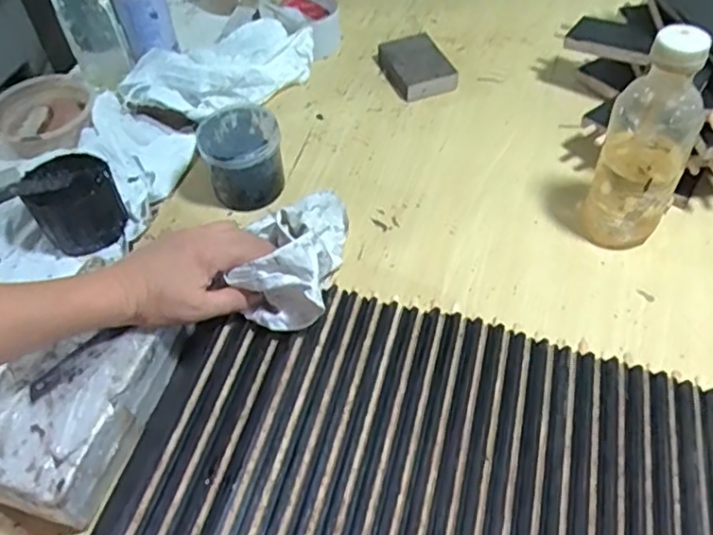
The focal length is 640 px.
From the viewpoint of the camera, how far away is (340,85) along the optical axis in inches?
32.35

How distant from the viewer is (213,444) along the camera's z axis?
1.553ft

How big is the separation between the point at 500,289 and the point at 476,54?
401mm

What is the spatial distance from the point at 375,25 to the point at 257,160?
0.378 m

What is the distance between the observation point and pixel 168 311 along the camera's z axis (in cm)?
49.7

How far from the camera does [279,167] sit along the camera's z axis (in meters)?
0.682

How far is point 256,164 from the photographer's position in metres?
0.641

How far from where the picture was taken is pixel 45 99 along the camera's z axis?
807mm

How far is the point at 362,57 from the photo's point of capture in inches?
33.84

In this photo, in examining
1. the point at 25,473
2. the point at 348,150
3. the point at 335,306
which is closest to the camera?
the point at 25,473

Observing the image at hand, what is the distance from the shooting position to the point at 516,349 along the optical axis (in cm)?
51.0

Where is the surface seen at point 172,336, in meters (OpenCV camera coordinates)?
(-0.156, 0.059, 0.542)

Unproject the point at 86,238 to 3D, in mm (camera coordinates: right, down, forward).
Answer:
(-277, -30, 655)

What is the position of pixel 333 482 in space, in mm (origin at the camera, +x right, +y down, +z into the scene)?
(-16, 150, 446)

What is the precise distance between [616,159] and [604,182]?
28 mm

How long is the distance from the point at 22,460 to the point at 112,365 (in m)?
0.089

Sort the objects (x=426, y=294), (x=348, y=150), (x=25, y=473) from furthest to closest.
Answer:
(x=348, y=150), (x=426, y=294), (x=25, y=473)

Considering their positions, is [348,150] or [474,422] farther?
[348,150]

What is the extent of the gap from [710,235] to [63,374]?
2.007ft

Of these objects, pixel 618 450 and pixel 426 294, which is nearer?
pixel 618 450

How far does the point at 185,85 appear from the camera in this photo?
0.783 meters

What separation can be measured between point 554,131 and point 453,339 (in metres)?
0.352

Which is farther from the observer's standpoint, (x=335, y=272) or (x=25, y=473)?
(x=335, y=272)
